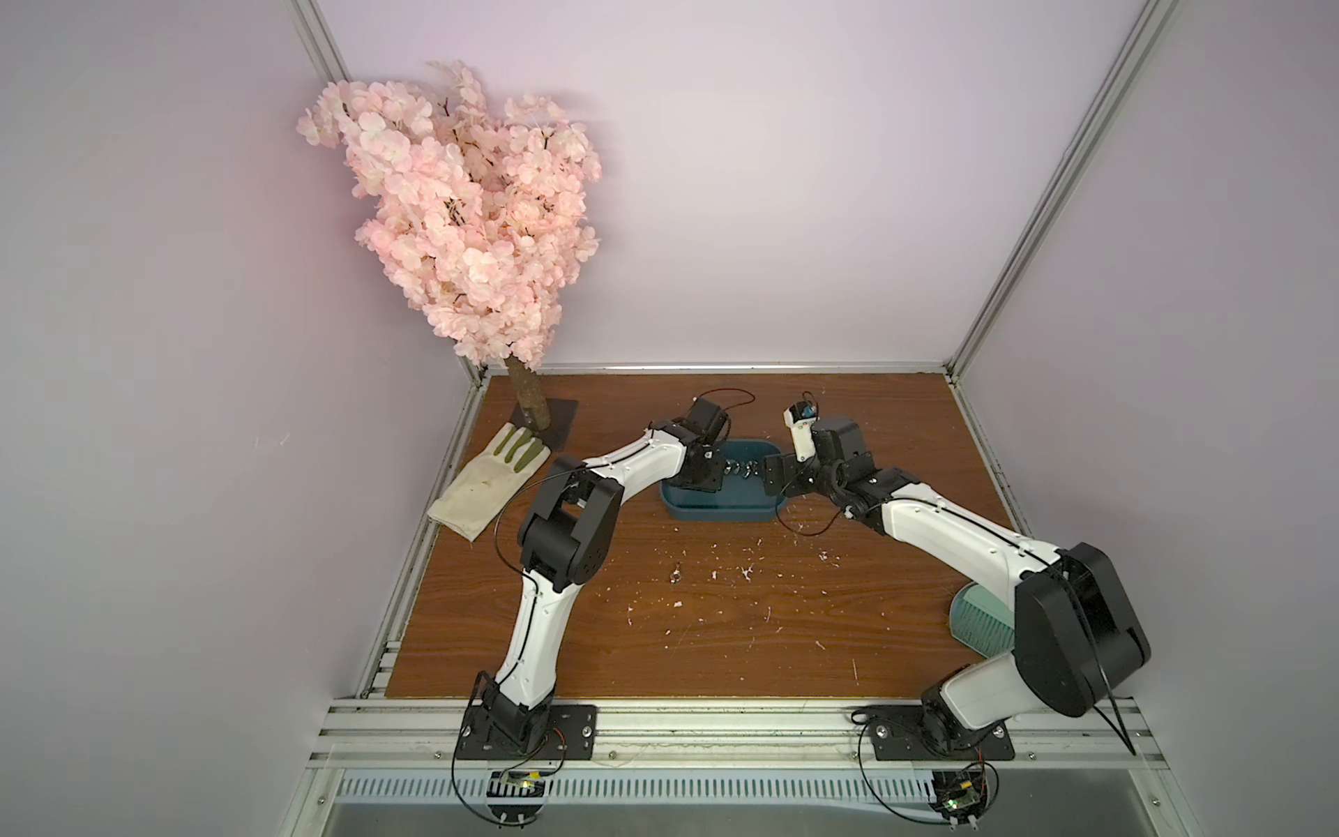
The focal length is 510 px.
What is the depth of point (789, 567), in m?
0.920
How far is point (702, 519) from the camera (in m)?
0.979
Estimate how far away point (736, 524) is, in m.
0.974
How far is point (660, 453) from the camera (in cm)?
69.5
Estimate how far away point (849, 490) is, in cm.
65.9
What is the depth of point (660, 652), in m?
0.826
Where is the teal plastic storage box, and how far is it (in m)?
(741, 460), 1.045 m
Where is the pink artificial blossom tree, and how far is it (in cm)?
(476, 219), 68.4 cm
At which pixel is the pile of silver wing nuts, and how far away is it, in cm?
(743, 468), 104.3 cm
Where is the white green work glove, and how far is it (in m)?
(498, 473), 1.047 m
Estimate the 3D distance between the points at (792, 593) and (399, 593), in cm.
72.4
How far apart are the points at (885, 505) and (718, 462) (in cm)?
37.0
